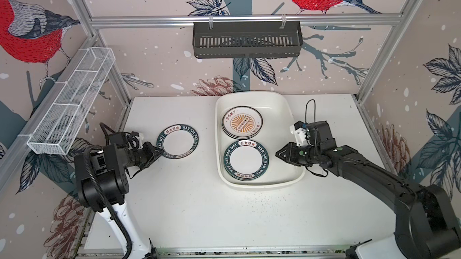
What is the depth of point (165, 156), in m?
1.013
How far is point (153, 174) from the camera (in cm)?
97.1
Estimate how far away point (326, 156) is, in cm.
66.0
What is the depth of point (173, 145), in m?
1.056
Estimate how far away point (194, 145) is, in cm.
104.4
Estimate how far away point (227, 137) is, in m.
1.071
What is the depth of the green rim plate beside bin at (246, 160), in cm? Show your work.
True size: about 18.6 cm
Endpoints: (230, 144), (262, 176)
Size in the image = sqrt((262 - 230)^2 + (176 - 144)^2) = 45 px
Focal length: about 250 px
Depth = focal length * true size / size in the image = 250 * 18.6 / 45 = 103.3 cm
